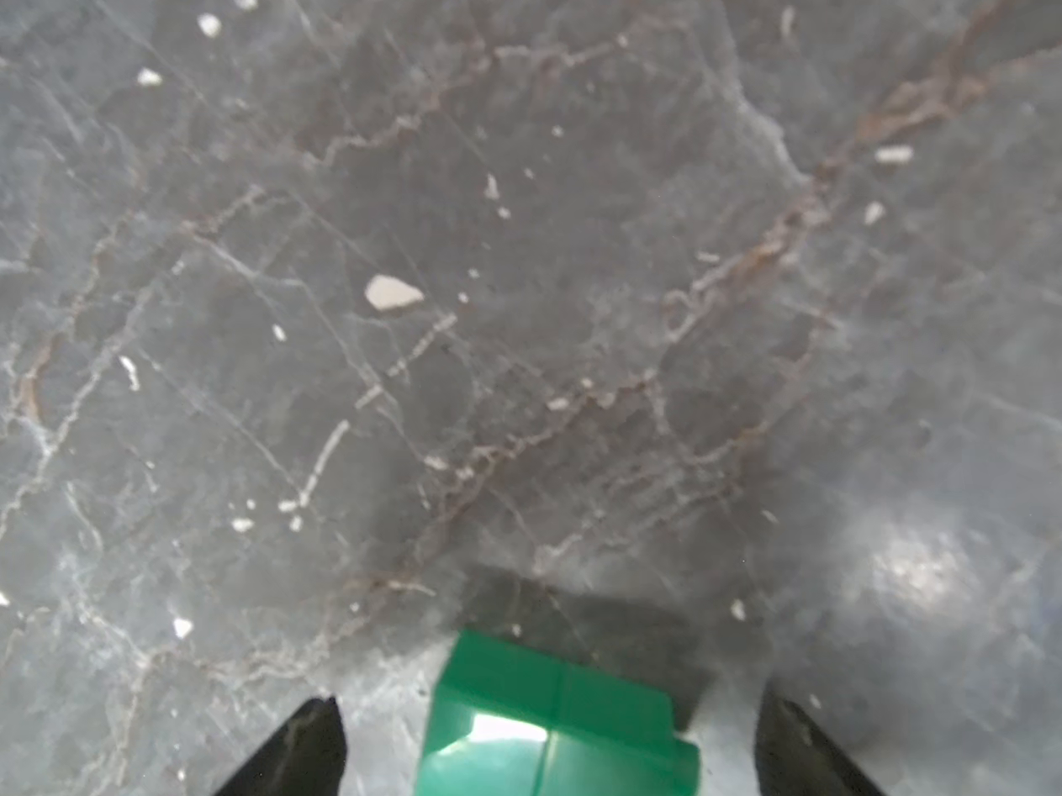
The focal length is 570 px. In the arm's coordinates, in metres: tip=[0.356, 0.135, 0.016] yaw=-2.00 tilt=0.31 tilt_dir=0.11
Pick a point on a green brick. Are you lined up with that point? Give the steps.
Green brick: at (546, 771)
Where the gripper would land: (558, 724)
Error right in the picture ≈ -0.001 m
Error up in the picture ≈ -0.003 m
Picture right, in the arm's axes = (cos(yaw), sin(yaw)) = (cos(-2.00), sin(-2.00)) = (-0.416, -0.909)
Picture up, in the arm's axes = (-sin(yaw), cos(yaw)) = (0.909, -0.416)
Move = error right × picture right + error up × picture up = -0.001 × (-0.416, -0.909) + (-0.003) × (0.909, -0.416) = (-0.002, 0.002) m
Target = tip + move = (0.356, 0.135) + (-0.002, 0.002) = (0.354, 0.137) m
Distance to move = √((-0.002)² + 0.002²) = 0.003 m
Lined up (within 0.02 m)? 0.003 < 0.02, so yes
